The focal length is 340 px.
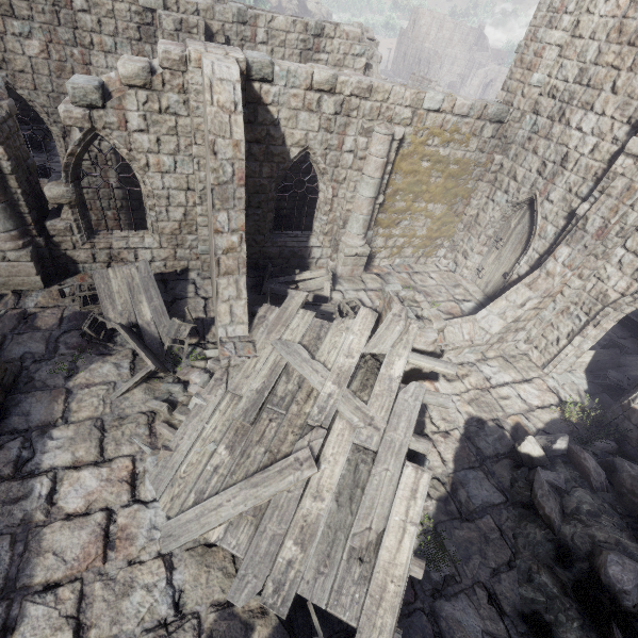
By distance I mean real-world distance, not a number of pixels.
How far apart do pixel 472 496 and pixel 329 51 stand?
14317mm

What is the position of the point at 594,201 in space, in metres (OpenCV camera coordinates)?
(7.30, -3.10, 9.01)

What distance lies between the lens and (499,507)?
7446mm

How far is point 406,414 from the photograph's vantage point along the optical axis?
6.72 metres

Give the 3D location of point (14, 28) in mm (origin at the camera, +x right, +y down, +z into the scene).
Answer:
(-8240, -7869, 9164)

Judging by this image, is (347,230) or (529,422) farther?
(347,230)

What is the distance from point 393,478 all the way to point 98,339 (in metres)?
7.66

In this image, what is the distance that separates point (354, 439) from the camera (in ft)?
21.7

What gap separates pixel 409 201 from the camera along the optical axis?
12226 millimetres

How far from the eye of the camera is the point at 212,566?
582 centimetres

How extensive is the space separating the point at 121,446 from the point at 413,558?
19.2 ft

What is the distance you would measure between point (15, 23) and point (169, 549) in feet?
44.4

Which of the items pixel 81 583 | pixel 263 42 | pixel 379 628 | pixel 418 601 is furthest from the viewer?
pixel 263 42

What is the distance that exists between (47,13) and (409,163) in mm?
10987

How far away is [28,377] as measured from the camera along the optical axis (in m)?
7.64

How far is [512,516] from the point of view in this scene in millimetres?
7365

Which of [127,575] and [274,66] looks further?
[274,66]

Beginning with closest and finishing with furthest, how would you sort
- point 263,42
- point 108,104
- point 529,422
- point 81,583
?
point 81,583 → point 108,104 → point 529,422 → point 263,42

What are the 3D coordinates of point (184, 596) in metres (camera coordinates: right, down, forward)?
(-2.14, 4.44, 5.46)

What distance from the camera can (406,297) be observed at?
9423mm

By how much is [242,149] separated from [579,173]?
30.7 ft

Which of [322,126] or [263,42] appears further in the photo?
[263,42]

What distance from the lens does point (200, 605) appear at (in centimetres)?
542
